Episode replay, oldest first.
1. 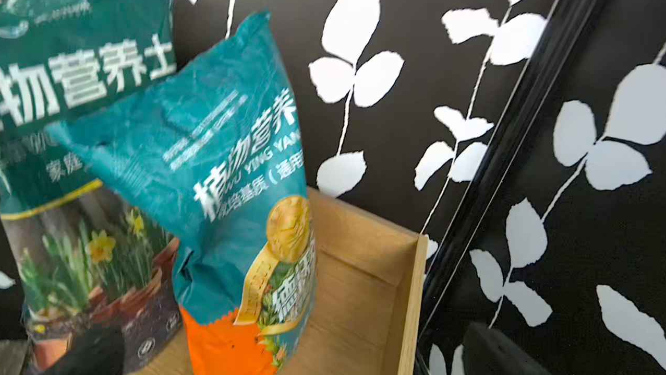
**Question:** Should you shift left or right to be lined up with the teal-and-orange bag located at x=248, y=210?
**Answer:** Left.

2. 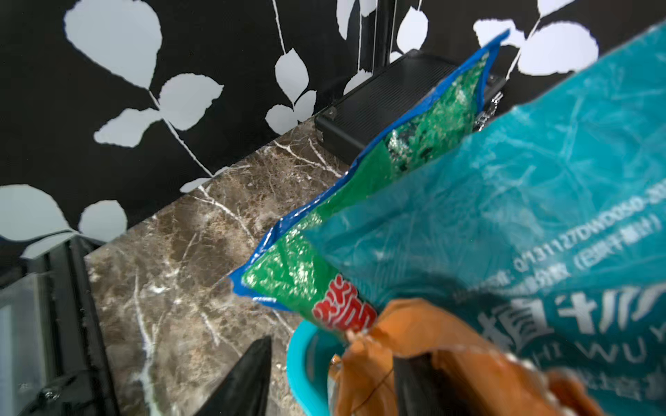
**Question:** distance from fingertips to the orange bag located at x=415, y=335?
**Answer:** 4.0 centimetres.

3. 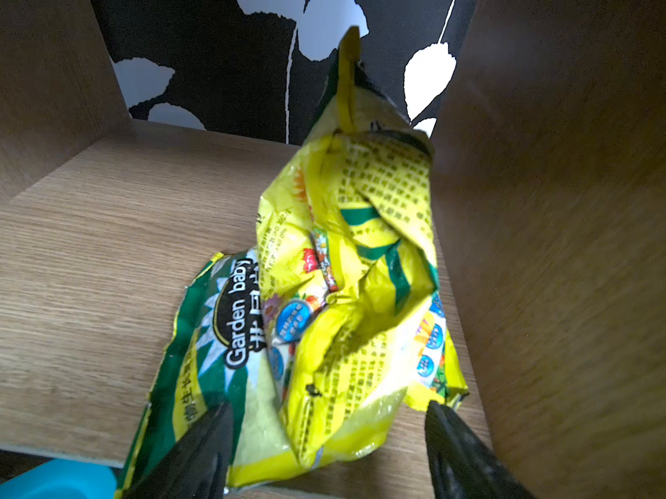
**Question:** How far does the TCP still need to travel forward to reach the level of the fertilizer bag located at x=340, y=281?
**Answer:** 1.1 centimetres.

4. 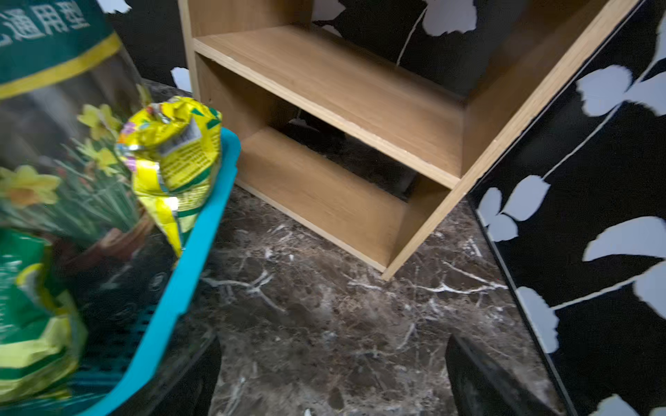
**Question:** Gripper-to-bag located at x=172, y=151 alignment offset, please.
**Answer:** Left 10.6 centimetres; up 5.3 centimetres.

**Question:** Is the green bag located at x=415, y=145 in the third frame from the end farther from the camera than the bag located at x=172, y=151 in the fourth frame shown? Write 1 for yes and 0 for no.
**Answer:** 0

